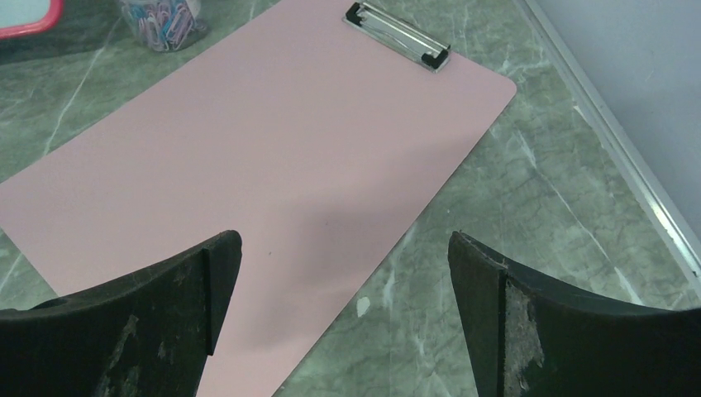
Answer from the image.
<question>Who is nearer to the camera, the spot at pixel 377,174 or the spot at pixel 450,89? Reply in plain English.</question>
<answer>Comparing how far the spot at pixel 377,174 and the spot at pixel 450,89 are from the camera, the nearer is the spot at pixel 377,174.</answer>
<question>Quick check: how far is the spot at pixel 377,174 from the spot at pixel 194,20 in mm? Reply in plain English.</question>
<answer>The distance separating the spot at pixel 377,174 and the spot at pixel 194,20 is roughly 195 mm.</answer>
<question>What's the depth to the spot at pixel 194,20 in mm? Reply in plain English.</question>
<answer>From where the picture was taken, the spot at pixel 194,20 is about 283 mm away.</answer>
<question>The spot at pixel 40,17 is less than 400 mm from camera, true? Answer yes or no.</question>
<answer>Yes.</answer>
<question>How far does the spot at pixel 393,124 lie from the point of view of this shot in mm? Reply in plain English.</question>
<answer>The spot at pixel 393,124 is at a depth of 260 mm.</answer>
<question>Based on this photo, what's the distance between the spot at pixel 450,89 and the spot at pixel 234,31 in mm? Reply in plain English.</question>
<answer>The distance from the spot at pixel 450,89 to the spot at pixel 234,31 is 187 mm.</answer>
